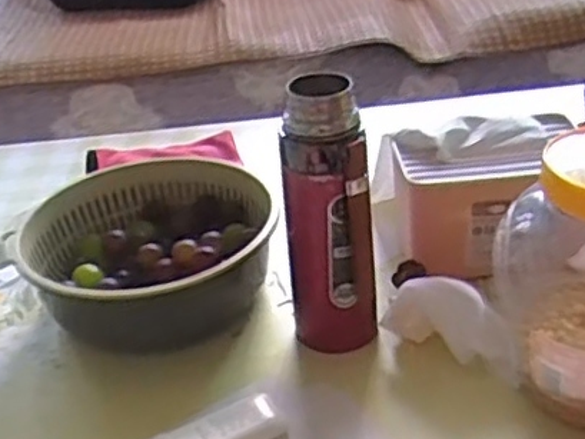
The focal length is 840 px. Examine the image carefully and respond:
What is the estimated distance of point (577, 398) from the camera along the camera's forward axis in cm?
55.7

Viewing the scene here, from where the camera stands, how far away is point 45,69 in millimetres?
1498

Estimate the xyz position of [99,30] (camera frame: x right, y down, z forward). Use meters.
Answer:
(-0.366, -0.358, 1.608)

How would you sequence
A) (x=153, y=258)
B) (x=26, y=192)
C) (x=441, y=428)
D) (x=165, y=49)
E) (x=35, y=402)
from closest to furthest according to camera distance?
(x=441, y=428)
(x=35, y=402)
(x=153, y=258)
(x=26, y=192)
(x=165, y=49)

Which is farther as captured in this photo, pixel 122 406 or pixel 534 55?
pixel 534 55

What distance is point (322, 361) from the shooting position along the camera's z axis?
67.2 centimetres

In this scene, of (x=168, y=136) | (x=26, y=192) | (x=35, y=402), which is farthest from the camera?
(x=168, y=136)

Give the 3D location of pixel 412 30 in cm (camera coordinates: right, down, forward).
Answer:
(21.8, -34.1, 152.2)

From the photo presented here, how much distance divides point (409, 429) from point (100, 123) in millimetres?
1068

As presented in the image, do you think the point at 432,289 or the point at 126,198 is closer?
the point at 432,289

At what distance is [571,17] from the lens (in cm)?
151.6

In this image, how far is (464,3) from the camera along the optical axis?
161.1cm

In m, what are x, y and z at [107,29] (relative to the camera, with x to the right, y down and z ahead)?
(-0.346, -0.357, 1.591)

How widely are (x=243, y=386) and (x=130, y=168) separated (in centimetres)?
26.2

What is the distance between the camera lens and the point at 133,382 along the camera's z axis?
0.684 meters

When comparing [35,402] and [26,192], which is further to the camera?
[26,192]

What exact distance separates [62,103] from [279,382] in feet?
3.297

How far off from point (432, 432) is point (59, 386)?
30.1cm

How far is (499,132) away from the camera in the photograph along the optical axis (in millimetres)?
752

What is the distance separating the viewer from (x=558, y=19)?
4.957 feet

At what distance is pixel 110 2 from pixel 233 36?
0.363m

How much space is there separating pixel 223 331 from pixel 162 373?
6.1 centimetres

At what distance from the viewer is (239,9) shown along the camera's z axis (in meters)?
1.640
